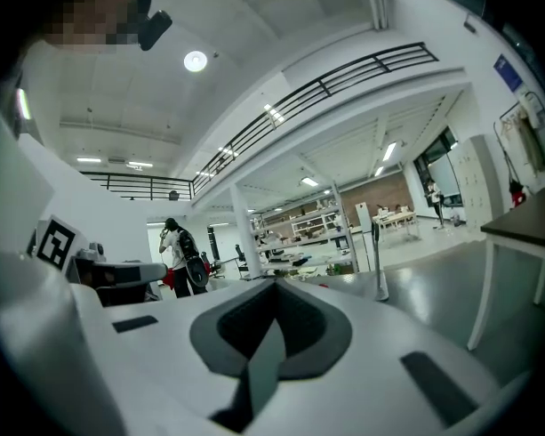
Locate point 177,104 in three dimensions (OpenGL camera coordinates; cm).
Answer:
(-319.5, 376.4, -306.7)

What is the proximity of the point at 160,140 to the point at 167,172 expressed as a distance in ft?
9.036

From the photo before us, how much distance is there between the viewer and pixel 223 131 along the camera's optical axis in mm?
4422

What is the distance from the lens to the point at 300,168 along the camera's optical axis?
3.731 metres

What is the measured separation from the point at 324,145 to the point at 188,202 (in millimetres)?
4820

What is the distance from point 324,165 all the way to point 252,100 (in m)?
3.167

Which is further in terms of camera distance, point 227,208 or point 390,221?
point 227,208

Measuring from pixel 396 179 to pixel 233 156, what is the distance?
248.71 inches

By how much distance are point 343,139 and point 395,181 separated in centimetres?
400.8

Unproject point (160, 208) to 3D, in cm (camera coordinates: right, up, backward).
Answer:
(-376.7, 29.7, -374.0)

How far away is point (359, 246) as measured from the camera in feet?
13.395

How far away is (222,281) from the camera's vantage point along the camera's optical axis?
354.5cm

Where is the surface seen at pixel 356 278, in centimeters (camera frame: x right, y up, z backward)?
(104.8, -75.3, -142.5)

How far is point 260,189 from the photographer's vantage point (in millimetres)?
4700

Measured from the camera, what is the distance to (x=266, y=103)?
3623 mm

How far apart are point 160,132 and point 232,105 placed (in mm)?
3303

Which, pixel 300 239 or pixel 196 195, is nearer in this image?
pixel 300 239

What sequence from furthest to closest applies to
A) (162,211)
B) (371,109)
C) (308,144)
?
(162,211) → (308,144) → (371,109)

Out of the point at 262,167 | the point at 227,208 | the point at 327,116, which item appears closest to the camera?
the point at 327,116

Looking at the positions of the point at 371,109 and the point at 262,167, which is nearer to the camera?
the point at 371,109

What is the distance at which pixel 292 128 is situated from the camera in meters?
2.025

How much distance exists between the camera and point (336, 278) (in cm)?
163.8

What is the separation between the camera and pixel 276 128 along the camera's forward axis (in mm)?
2539
